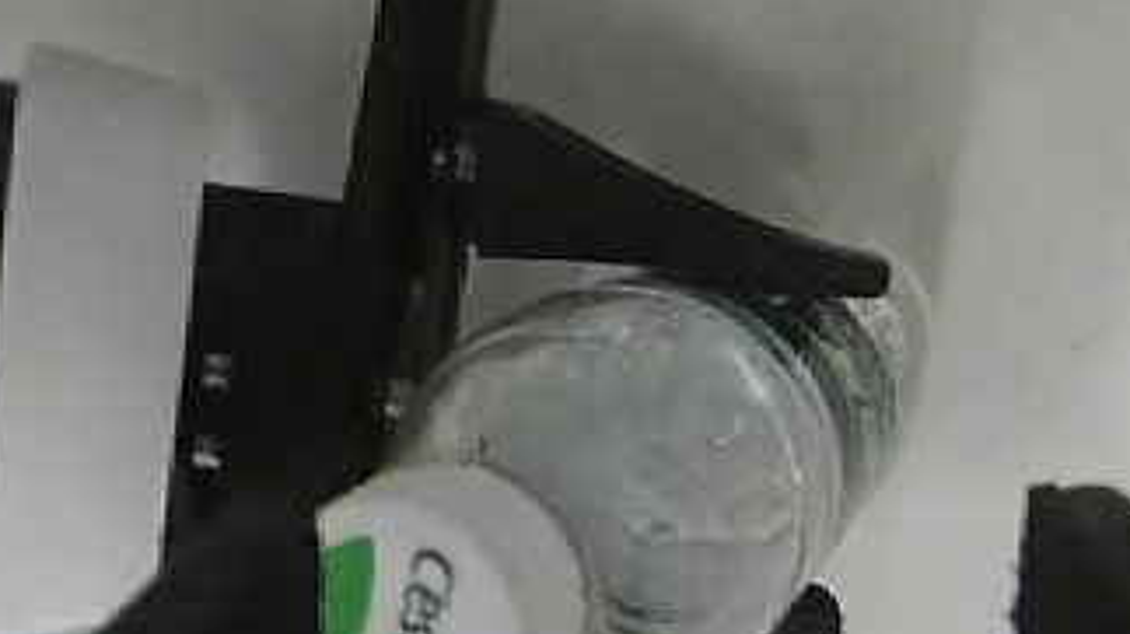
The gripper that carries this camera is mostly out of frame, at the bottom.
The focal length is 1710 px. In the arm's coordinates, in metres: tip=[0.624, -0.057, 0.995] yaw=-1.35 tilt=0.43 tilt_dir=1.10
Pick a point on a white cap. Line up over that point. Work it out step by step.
White cap: pixel (449, 569)
Going straight down, the gripper lands at: (1036, 224)
Offset right in the picture ≈ -0.037 m
Offset up in the picture ≈ -0.013 m
Picture right, in the arm's axes = (cos(yaw), sin(yaw)) = (cos(-1.35), sin(-1.35)) = (0.219, -0.976)
Picture up, in the arm's axes = (-sin(yaw), cos(yaw)) = (0.976, 0.219)
Move = offset right * picture right + offset up * picture up = -0.037 * (0.219, -0.976) + (-0.013) * (0.976, 0.219) = (-0.021, 0.033) m
Goal = tip + move = (0.624, -0.057) + (-0.021, 0.033) = (0.603, -0.024) m
Distance to move = sqrt((-0.021)^2 + 0.033^2) = 0.039 m
Lined up before moving (within 0.02 m)? 0.039 >= 0.02, so no
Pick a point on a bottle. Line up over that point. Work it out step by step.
Bottle: pixel (634, 464)
Going straight down, the gripper lands at: (1036, 224)
Offset right in the picture ≈ -0.039 m
Offset up in the picture ≈ -0.019 m
Picture right, in the arm's axes = (cos(yaw), sin(yaw)) = (cos(-1.35), sin(-1.35)) = (0.219, -0.976)
Picture up, in the arm's axes = (-sin(yaw), cos(yaw)) = (0.976, 0.219)
Move = offset right * picture right + offset up * picture up = -0.039 * (0.219, -0.976) + (-0.019) * (0.976, 0.219) = (-0.027, 0.034) m
Goal = tip + move = (0.624, -0.057) + (-0.027, 0.034) = (0.597, -0.023) m
Distance to move = sqrt((-0.027)^2 + 0.034^2) = 0.043 m
Lined up before moving (within 0.02 m)? 0.043 >= 0.02, so no
